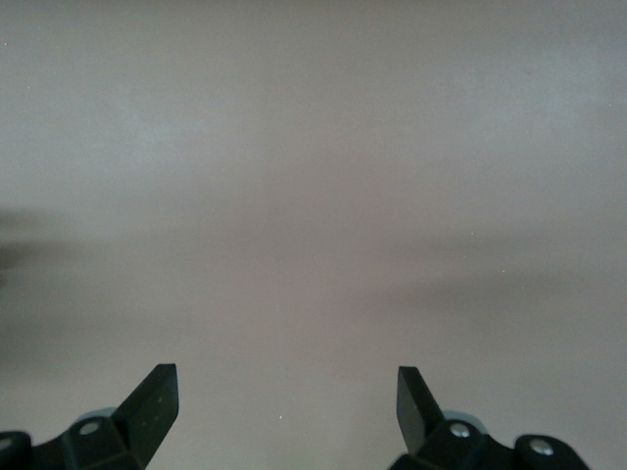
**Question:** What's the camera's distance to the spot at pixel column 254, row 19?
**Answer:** About 51.6 centimetres.

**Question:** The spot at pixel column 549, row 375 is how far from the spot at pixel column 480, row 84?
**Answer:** About 46.8 centimetres.

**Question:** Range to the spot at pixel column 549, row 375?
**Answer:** About 60.5 centimetres.

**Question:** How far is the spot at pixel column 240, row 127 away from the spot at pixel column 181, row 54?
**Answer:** About 12.7 centimetres.

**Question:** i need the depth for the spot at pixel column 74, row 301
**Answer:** About 58.2 centimetres.

